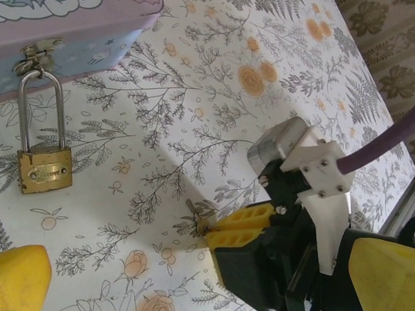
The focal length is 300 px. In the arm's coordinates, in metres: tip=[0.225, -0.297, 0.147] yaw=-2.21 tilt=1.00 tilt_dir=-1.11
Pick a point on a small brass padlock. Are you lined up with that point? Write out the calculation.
Small brass padlock: pixel (45, 170)
Going straight down, the gripper lands at: (82, 266)
Error right in the picture: about -0.034 m
Error up in the picture: about 0.053 m
Picture right, in the arm's axes = (cos(yaw), sin(yaw)) = (cos(-2.21), sin(-2.21)) = (-0.597, -0.803)
Picture up, in the arm's axes = (-sin(yaw), cos(yaw)) = (0.803, -0.597)
Move = error right * picture right + error up * picture up = -0.034 * (-0.597, -0.803) + 0.053 * (0.803, -0.597) = (0.063, -0.004) m
New position = tip + move = (0.225, -0.297) + (0.063, -0.004) = (0.288, -0.301) m
Distance to move = sqrt(0.063^2 + (-0.004)^2) = 0.063 m
Lined up (within 0.02 m)? 0.063 >= 0.02, so no
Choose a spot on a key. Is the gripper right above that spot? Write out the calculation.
Key: pixel (198, 218)
Going straight down, the gripper lands at: (82, 266)
Error right in the picture: about 0.091 m
Error up in the picture: about 0.038 m
Picture right, in the arm's axes = (cos(yaw), sin(yaw)) = (cos(-2.21), sin(-2.21)) = (-0.597, -0.803)
Picture up, in the arm's axes = (-sin(yaw), cos(yaw)) = (0.803, -0.597)
Move = error right * picture right + error up * picture up = 0.091 * (-0.597, -0.803) + 0.038 * (0.803, -0.597) = (-0.024, -0.096) m
New position = tip + move = (0.225, -0.297) + (-0.024, -0.096) = (0.201, -0.393) m
Distance to move = sqrt((-0.024)^2 + (-0.096)^2) = 0.099 m
Lined up (within 0.02 m)? 0.099 >= 0.02, so no
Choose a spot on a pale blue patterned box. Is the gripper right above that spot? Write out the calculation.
Pale blue patterned box: pixel (45, 8)
Going straight down, the gripper lands at: (82, 266)
Error right in the picture: about -0.055 m
Error up in the picture: about 0.118 m
Picture right, in the arm's axes = (cos(yaw), sin(yaw)) = (cos(-2.21), sin(-2.21)) = (-0.597, -0.803)
Picture up, in the arm's axes = (-sin(yaw), cos(yaw)) = (0.803, -0.597)
Move = error right * picture right + error up * picture up = -0.055 * (-0.597, -0.803) + 0.118 * (0.803, -0.597) = (0.128, -0.026) m
New position = tip + move = (0.225, -0.297) + (0.128, -0.026) = (0.353, -0.323) m
Distance to move = sqrt(0.128^2 + (-0.026)^2) = 0.131 m
Lined up (within 0.02 m)? 0.131 >= 0.02, so no
